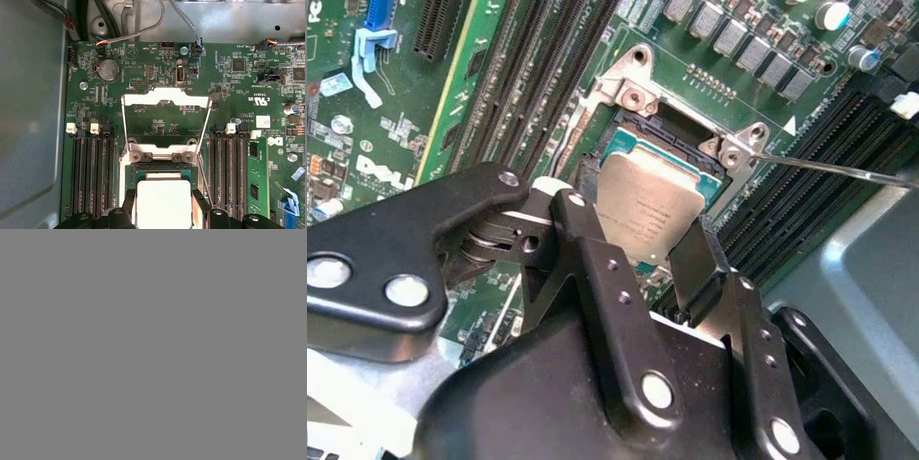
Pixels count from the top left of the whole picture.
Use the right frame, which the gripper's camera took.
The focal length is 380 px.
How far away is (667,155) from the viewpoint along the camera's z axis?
15.1cm

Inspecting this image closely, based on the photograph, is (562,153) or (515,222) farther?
(562,153)

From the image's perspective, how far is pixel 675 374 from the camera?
0.214 ft

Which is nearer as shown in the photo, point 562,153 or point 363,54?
point 363,54

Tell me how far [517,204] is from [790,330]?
87 millimetres

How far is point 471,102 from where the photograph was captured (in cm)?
14.3

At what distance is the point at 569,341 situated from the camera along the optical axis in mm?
69

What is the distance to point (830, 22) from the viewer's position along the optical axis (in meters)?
0.123

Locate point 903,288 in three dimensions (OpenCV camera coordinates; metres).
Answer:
(0.111, 0.023, 0.143)

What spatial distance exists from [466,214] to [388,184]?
0.109 meters

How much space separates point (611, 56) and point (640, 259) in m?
0.081

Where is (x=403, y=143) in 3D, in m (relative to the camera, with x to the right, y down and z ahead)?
(-0.088, -0.036, 0.158)

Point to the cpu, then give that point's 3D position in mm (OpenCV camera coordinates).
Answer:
(645, 201), at (13, -11, 149)

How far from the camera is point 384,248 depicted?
0.215 ft

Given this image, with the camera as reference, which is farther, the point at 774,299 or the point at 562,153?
the point at 774,299

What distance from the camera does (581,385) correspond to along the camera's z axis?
0.204ft

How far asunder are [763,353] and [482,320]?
0.558ft

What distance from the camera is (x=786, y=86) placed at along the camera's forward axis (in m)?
0.136
